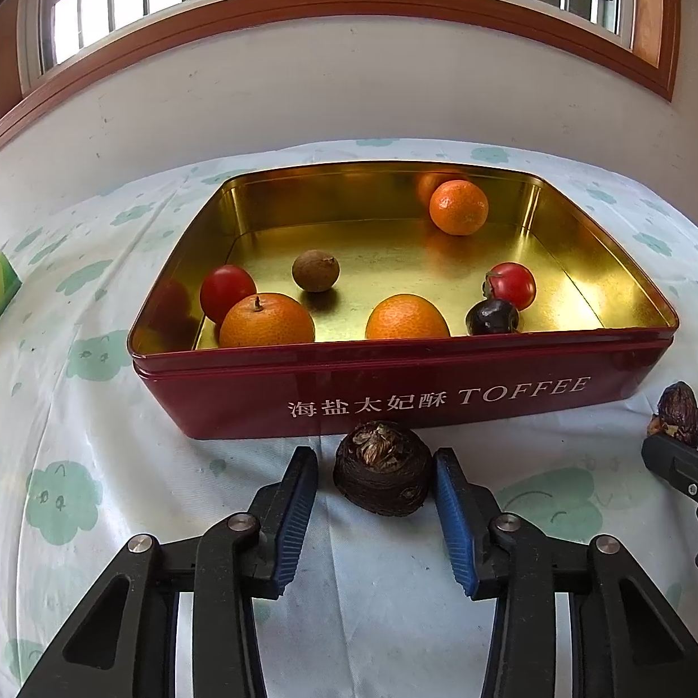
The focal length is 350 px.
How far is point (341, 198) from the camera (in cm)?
23.2
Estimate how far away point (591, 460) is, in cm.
12.6
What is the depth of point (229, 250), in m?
0.218
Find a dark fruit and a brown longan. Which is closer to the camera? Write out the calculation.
Dark fruit: at (492, 317), depth ~ 15.2 cm
Brown longan: at (316, 271), depth ~ 17.8 cm
Depths: 15.2 < 17.8
Closer: dark fruit
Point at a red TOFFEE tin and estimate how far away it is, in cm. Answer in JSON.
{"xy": [427, 396], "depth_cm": 12.1}
